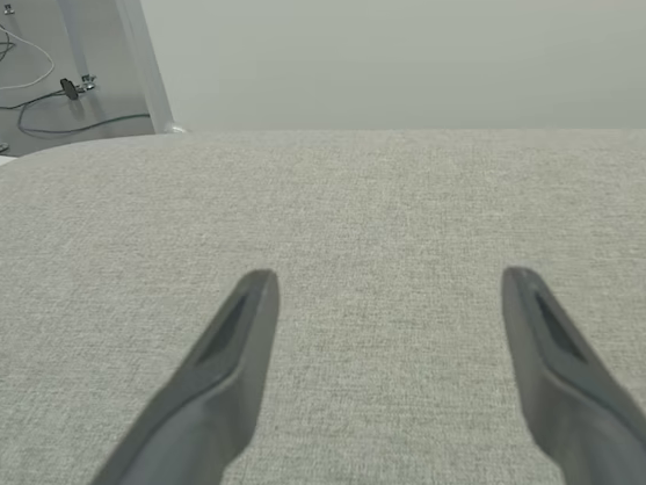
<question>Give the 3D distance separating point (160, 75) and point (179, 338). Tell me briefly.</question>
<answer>Close to 509 millimetres.</answer>
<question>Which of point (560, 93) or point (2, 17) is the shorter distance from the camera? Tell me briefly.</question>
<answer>Point (560, 93) is in front.</answer>
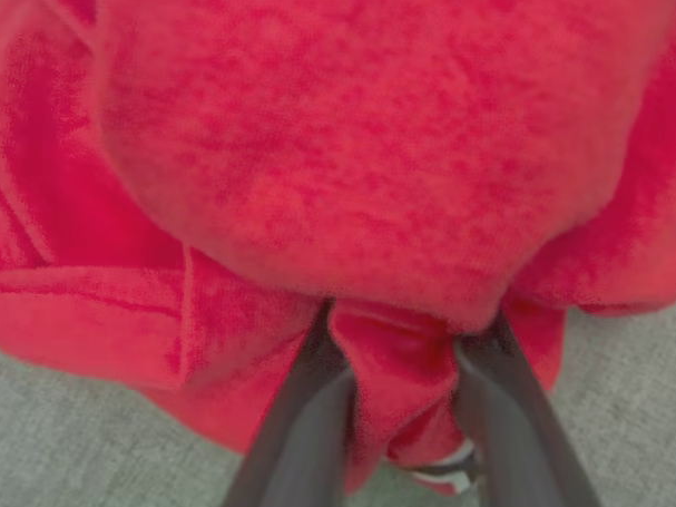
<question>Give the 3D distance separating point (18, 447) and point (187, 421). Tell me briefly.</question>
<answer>Close to 38 millimetres.</answer>
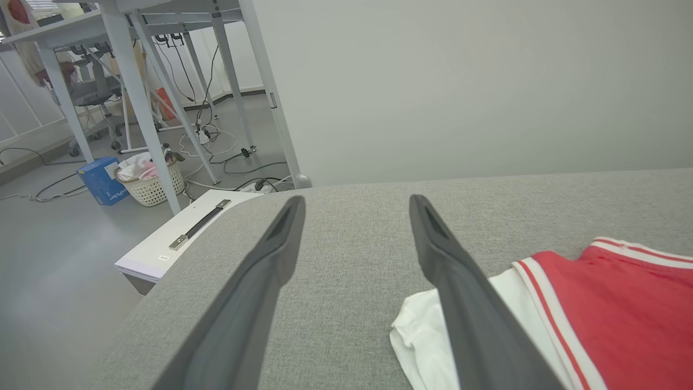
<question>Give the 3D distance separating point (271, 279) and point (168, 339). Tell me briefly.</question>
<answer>Close to 234 millimetres.</answer>
